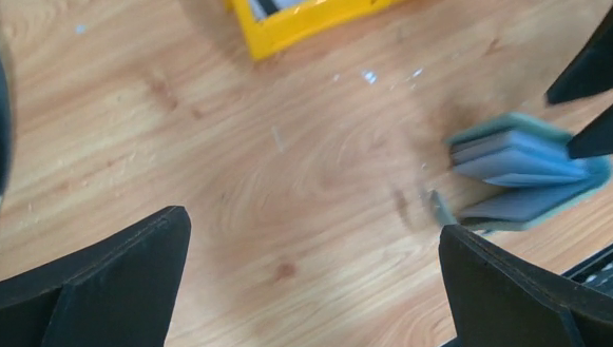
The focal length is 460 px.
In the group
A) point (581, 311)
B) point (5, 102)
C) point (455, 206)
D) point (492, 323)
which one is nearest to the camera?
point (581, 311)

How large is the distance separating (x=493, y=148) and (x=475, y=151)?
2.4cm

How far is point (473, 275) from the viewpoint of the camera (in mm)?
117

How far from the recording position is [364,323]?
36.4 centimetres

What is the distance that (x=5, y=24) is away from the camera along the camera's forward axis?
344mm

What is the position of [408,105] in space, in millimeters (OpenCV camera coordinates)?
(86, -57, 381)

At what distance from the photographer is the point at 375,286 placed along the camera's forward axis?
1.205 ft

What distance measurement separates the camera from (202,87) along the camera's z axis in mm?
360

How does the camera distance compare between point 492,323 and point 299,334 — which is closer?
point 492,323

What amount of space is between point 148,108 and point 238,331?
187mm

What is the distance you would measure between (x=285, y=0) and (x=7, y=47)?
21.5 cm

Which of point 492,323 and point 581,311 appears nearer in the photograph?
point 581,311

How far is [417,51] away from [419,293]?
20.3 centimetres

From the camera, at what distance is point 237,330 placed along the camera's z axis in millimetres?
351

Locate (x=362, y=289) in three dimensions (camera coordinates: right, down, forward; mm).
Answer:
(45, 93, 366)

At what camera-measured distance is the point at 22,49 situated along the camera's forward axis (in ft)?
1.13

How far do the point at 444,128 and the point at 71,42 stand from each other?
1.006 feet

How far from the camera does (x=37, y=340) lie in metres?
0.08

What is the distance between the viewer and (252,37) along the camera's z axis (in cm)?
32.4

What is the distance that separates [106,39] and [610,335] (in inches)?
14.70

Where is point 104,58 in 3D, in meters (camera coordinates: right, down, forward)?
(-0.156, -0.089, 0.352)

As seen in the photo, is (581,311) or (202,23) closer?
(581,311)

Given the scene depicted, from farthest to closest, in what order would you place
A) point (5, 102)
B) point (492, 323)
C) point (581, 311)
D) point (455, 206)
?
point (455, 206)
point (5, 102)
point (492, 323)
point (581, 311)
